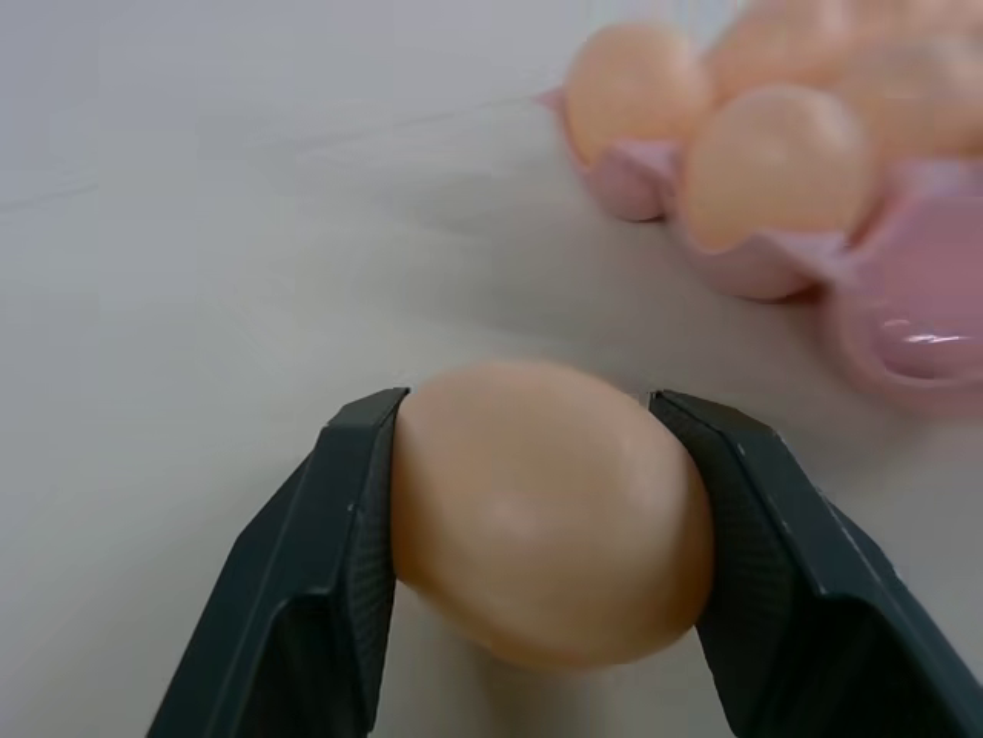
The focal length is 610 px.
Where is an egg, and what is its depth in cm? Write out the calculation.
Location: (555, 529)
Opposite edges: (392, 515), (710, 515)
Size in the image = 710 - 392 = 318 px
Actual size ≈ 4.0 cm
Distance = focal length × actual size / size in the image = 610 × 4.0 / 318 = 7.7 cm
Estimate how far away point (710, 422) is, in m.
0.080
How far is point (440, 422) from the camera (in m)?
0.081
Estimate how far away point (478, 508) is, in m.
0.073
